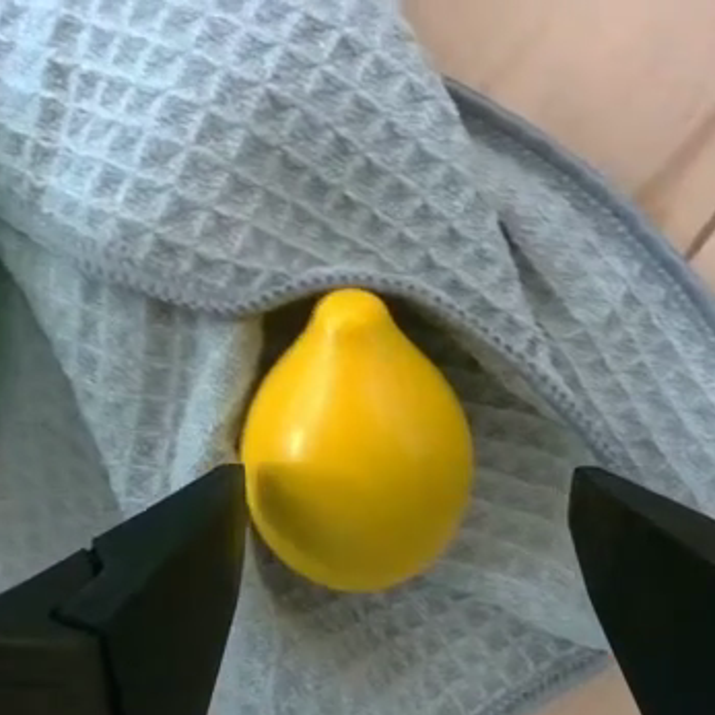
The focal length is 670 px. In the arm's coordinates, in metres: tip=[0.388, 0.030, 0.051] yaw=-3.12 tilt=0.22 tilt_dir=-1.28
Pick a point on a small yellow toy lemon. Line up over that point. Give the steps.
Small yellow toy lemon: at (357, 446)
Where the gripper would land: (410, 476)
Offset right in the image ≈ -0.010 m
Offset up in the image ≈ 0.006 m
Image right, in the arm's axes = (cos(yaw), sin(yaw)) = (cos(-3.12), sin(-3.12)) = (-1.000, -0.022)
Image up, in the arm's axes = (-sin(yaw), cos(yaw)) = (0.022, -1.000)
Move = offset right * image right + offset up * image up = -0.010 * (-1.000, -0.022) + 0.006 * (0.022, -1.000) = (0.010, -0.006) m
Goal = tip + move = (0.388, 0.030) + (0.010, -0.006) = (0.398, 0.024) m
Length of the move = sqrt(0.010^2 + (-0.006)^2) = 0.012 m
Lined up before moving (within 0.02 m)? 0.012 < 0.02, so yes
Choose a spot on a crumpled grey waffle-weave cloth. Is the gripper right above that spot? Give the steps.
Crumpled grey waffle-weave cloth: at (180, 186)
Where the gripper would land: (410, 476)
Offset right in the image ≈ -0.041 m
Offset up in the image ≈ 0.051 m
Image right, in the arm's axes = (cos(yaw), sin(yaw)) = (cos(-3.12), sin(-3.12)) = (-1.000, -0.022)
Image up, in the arm's axes = (-sin(yaw), cos(yaw)) = (0.022, -1.000)
Move = offset right * image right + offset up * image up = -0.041 * (-1.000, -0.022) + 0.051 * (0.022, -1.000) = (0.042, -0.050) m
Goal = tip + move = (0.388, 0.030) + (0.042, -0.050) = (0.430, -0.020) m
Length of the move = sqrt(0.042^2 + (-0.050)^2) = 0.065 m
Lined up (within 0.02 m)? 0.065 >= 0.02, so no
